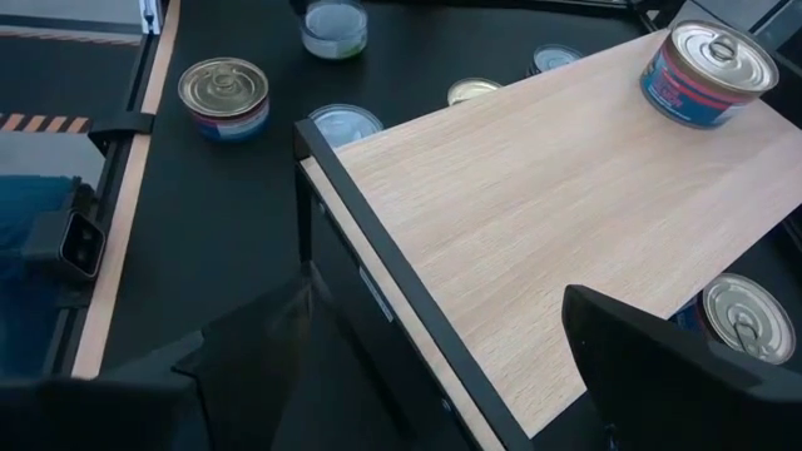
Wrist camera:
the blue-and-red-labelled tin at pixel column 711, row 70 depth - 30.4 centimeters
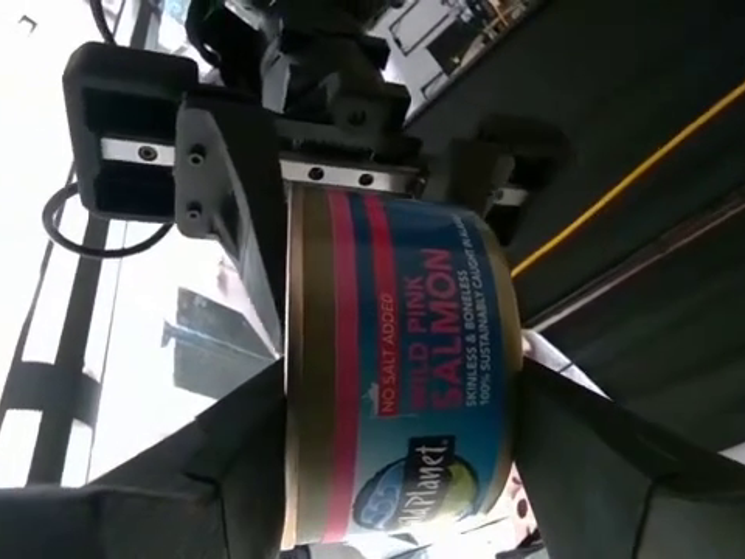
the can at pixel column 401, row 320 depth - 9.0 centimeters
